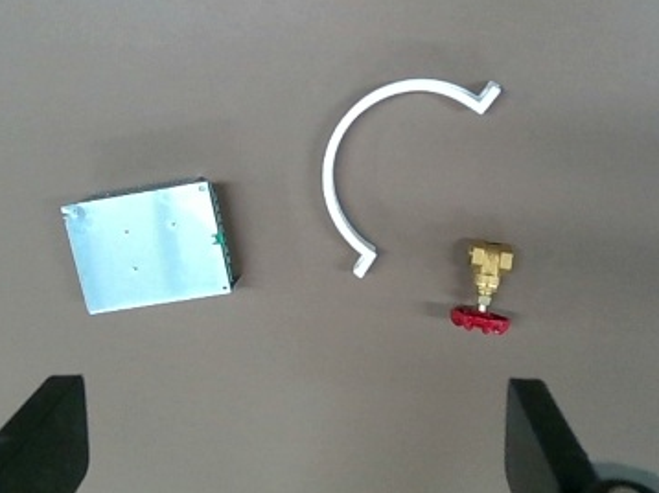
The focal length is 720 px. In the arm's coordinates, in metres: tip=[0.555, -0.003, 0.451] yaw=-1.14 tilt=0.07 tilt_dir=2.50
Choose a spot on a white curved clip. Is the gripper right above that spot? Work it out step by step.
White curved clip: at (415, 85)
Spot straight below the gripper: (362, 155)
Gap right in the image ≈ 0.045 m
Gap up in the image ≈ 0.060 m
Image right, in the arm's axes = (cos(yaw), sin(yaw)) = (cos(-1.14), sin(-1.14)) = (0.418, -0.909)
Image up, in the arm's axes = (-sin(yaw), cos(yaw)) = (0.909, 0.418)
Move = gap right · image right + gap up · image up = 0.045 · (0.418, -0.909) + 0.060 · (0.909, 0.418) = (0.073, -0.016) m
Target = tip + move = (0.555, -0.003) + (0.073, -0.016) = (0.628, -0.019) m
Distance to move = √(0.073² + (-0.016)²) = 0.075 m
Lined up (within 0.02 m)? 0.075 ≥ 0.02, so no
